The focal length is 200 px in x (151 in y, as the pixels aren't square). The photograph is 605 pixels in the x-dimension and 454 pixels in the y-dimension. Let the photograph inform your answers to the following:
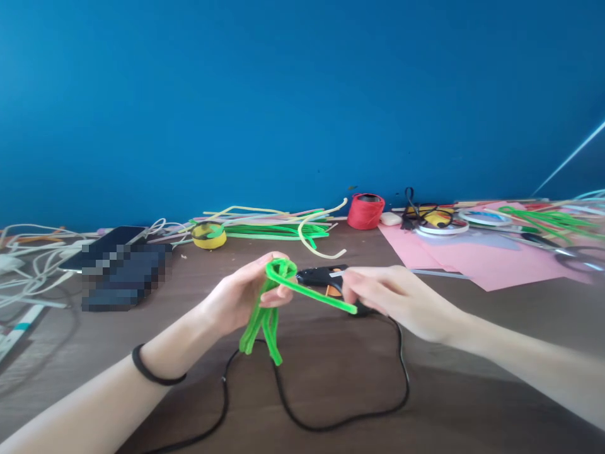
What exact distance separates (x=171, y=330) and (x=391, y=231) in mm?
439

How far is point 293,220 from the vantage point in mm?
456

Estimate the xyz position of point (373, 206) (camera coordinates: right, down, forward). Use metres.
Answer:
(0.143, -0.056, 0.422)

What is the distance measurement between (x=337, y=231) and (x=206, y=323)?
34.4 cm

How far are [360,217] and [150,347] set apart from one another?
0.413 m

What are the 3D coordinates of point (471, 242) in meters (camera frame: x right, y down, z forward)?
(0.329, 0.040, 0.419)

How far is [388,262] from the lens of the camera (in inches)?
14.48

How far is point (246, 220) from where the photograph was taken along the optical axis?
446 mm

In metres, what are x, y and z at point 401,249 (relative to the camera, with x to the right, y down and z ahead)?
(0.188, 0.058, 0.400)

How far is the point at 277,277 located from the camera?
0.169 m

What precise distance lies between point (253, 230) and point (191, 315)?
28.0cm

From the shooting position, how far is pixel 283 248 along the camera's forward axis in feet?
1.335

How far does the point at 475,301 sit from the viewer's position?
30.2 cm

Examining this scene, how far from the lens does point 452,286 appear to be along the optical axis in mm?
328

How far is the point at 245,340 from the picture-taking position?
0.202 meters

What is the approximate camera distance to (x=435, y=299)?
16.6 cm

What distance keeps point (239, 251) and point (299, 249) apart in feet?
0.404
